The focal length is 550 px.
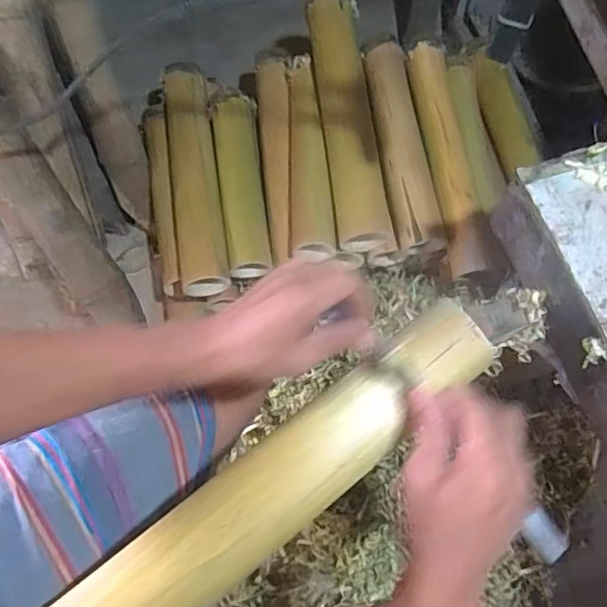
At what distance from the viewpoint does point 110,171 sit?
0.937 m

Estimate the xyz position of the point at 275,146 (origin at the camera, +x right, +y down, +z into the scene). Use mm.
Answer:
(-46, -274, 946)

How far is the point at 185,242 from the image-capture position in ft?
3.255

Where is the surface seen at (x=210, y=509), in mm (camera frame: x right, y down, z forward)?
(-67, 152, 420)

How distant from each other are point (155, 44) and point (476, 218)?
2.606 ft

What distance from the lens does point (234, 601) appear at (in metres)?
0.858

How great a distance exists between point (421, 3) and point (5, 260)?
959 mm

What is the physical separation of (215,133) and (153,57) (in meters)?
0.374

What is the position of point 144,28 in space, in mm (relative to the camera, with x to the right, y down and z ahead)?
(-326, -572, 1145)

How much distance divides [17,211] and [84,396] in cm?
50.9

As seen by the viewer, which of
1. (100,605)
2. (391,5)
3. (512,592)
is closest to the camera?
(100,605)

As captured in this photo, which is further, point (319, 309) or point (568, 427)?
point (568, 427)

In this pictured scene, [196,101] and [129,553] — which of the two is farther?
[196,101]

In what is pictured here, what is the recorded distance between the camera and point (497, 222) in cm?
59.3

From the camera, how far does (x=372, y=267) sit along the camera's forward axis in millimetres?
899

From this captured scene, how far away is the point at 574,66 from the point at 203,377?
38.50 inches

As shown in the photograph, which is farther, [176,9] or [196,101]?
[176,9]

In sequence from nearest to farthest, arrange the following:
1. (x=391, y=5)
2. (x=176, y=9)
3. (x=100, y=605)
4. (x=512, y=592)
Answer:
(x=100, y=605), (x=512, y=592), (x=176, y=9), (x=391, y=5)

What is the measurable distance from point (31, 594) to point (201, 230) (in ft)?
2.084

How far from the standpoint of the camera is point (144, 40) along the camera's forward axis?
45.47 inches

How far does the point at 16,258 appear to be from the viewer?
987 millimetres

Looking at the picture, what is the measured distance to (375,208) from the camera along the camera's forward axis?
812 millimetres

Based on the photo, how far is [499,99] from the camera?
0.987 metres
